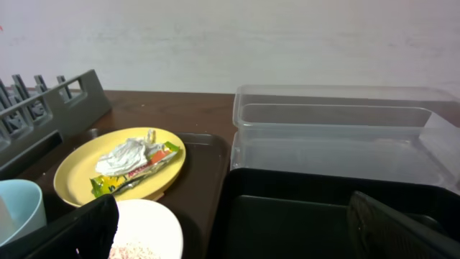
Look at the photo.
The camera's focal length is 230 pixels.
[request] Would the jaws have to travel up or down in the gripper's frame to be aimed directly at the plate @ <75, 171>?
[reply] Down
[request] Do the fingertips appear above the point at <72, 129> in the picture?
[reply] No
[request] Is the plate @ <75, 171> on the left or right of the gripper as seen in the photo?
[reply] Left
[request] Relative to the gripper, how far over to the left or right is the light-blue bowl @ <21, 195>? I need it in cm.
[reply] 24.7 centimetres to the left
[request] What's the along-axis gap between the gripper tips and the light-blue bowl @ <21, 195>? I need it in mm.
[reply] 144 millimetres
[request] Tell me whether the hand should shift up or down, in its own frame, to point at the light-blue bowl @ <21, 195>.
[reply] Down
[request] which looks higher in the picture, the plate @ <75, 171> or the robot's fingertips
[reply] The plate @ <75, 171>
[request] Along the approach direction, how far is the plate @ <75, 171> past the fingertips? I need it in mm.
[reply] 221 millimetres
